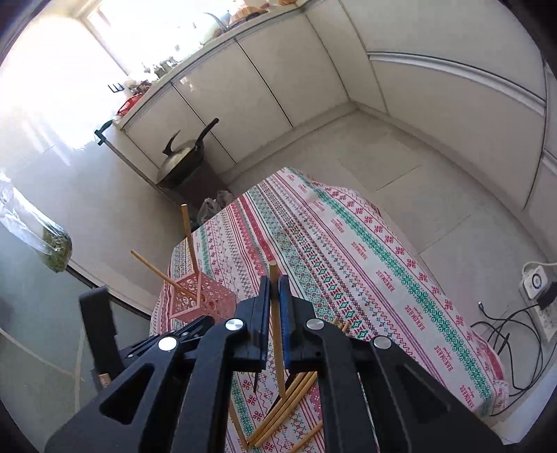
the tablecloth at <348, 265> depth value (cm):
32
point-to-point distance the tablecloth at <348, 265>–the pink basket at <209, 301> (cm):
23
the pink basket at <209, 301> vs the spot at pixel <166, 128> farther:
spot at pixel <166, 128>
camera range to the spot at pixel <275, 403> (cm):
23
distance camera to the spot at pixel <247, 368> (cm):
7
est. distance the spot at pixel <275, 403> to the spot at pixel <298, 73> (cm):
132
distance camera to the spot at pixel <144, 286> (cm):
70
